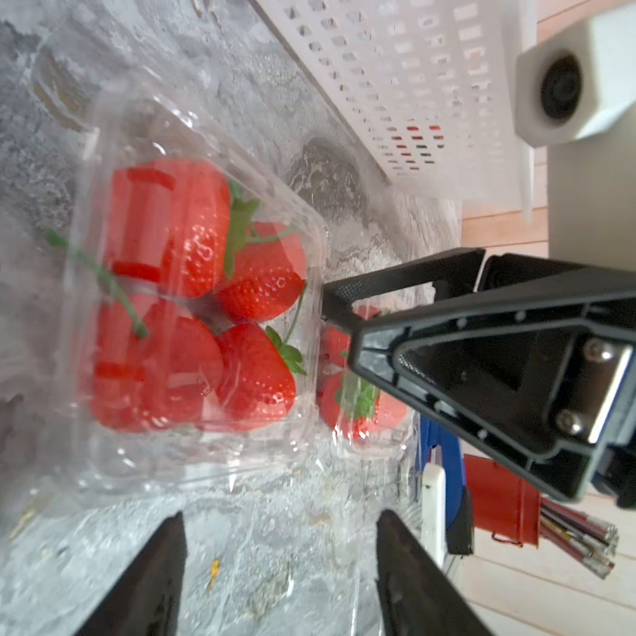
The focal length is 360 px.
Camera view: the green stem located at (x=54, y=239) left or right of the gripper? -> left
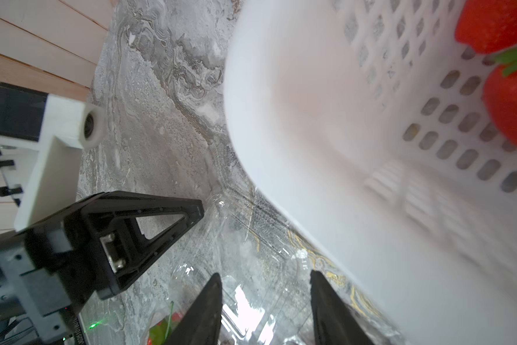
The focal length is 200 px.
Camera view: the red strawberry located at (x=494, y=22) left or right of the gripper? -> right
